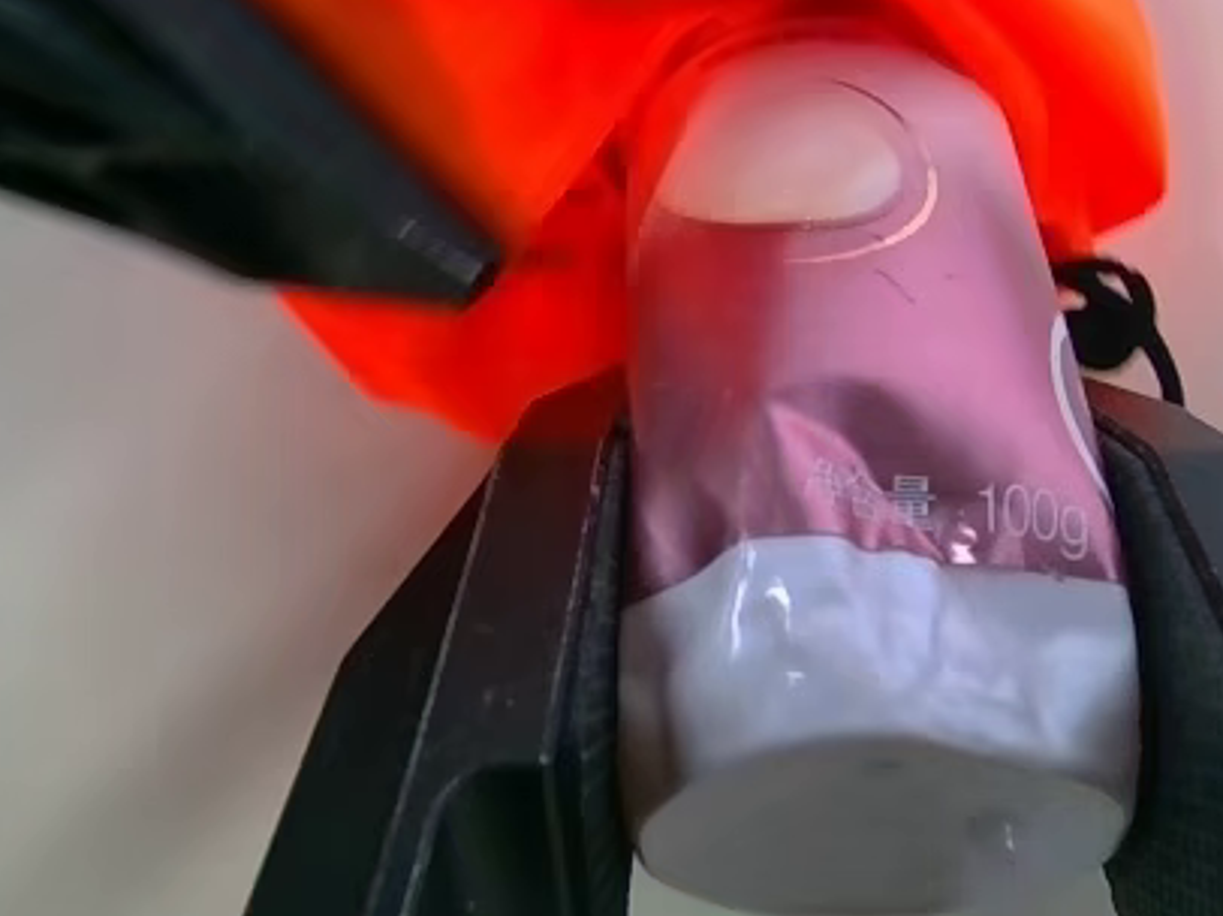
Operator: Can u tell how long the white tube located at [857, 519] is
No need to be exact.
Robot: About 6 centimeters, I think.
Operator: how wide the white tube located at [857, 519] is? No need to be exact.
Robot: 3 centimeters, roughly.
